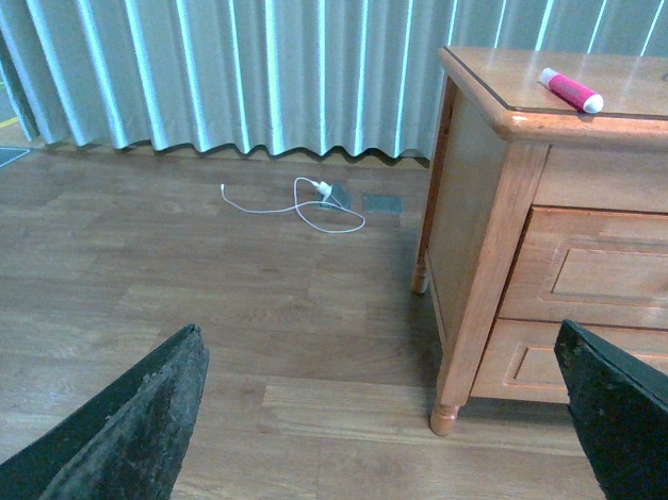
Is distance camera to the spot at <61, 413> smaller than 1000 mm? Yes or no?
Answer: Yes
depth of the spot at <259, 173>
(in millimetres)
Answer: 1507
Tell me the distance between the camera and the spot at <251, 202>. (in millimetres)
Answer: 1322
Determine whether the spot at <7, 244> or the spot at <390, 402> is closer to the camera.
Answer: spot at <390, 402>
